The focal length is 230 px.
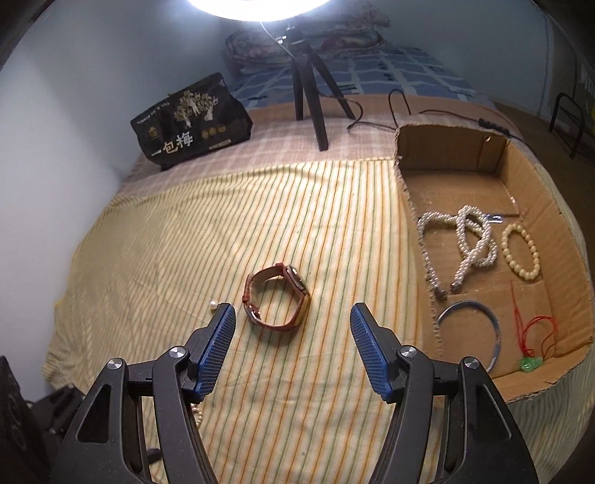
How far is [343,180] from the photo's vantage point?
0.266 meters

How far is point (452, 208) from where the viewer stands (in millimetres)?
197

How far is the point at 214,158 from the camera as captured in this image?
1.289ft

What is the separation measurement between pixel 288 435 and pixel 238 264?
0.175 meters

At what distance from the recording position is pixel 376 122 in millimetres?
330

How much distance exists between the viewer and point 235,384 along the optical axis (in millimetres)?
170

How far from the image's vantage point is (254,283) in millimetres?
205

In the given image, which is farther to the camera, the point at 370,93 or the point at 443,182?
the point at 370,93

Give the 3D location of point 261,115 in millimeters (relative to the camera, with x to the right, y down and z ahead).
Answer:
(-70, -295, 450)

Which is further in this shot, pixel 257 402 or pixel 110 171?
pixel 110 171

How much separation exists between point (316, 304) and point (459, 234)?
150mm

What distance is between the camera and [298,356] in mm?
172

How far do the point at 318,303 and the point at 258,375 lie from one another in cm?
8.2

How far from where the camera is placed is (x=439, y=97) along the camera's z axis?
1.156ft

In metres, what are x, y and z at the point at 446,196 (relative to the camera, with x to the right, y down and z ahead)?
(0.169, -0.056, 0.207)

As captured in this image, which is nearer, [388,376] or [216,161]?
[388,376]
